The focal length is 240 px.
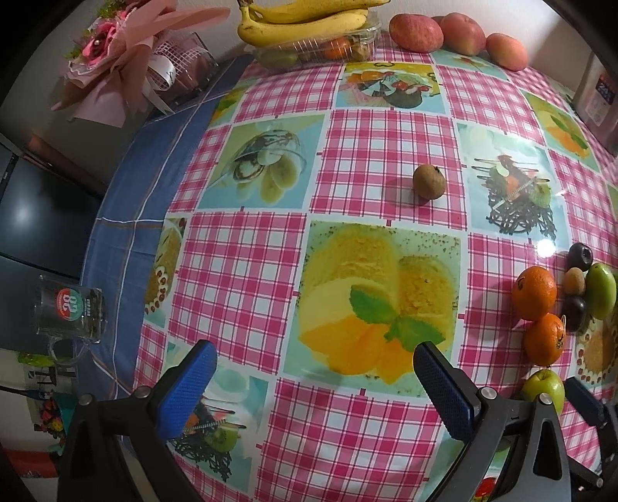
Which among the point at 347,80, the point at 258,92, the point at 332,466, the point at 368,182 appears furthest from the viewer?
the point at 258,92

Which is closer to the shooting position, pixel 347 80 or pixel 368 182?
pixel 368 182

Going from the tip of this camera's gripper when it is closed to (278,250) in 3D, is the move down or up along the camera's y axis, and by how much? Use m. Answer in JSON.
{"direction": "up", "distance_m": 0.051}

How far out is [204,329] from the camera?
0.602 feet

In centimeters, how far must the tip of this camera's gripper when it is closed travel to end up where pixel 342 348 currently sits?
3.4

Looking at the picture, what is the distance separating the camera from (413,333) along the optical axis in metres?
0.143

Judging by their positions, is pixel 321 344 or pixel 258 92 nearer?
pixel 321 344

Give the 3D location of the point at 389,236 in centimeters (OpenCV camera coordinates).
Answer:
(5.4, -2.5, 16.1)

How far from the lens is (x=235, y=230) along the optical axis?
0.643 ft

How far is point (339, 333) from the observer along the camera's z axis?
0.156 m

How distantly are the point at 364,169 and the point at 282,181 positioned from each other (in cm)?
7.0

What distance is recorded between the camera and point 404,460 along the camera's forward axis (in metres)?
0.118

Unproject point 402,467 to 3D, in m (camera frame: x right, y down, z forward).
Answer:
(0.063, 0.138, 0.116)

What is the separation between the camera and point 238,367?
0.168m

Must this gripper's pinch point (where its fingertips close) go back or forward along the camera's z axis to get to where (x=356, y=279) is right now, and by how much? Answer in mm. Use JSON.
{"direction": "forward", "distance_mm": 31}

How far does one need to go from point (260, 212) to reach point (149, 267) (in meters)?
0.150

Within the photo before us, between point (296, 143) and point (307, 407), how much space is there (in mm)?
226

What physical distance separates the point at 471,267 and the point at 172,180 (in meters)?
0.327

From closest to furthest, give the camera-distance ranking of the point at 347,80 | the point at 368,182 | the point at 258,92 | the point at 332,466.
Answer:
the point at 332,466 → the point at 368,182 → the point at 347,80 → the point at 258,92

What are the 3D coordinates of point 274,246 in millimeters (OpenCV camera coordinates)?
(-30, -20, 183)

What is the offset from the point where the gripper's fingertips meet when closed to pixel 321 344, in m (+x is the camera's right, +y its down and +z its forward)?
(0.006, 0.015, 0.027)

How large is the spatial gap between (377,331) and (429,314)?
0.037 metres

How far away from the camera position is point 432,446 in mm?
117

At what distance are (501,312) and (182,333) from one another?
0.860 ft

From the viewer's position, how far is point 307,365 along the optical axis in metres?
0.156

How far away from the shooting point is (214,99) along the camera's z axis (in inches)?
10.82
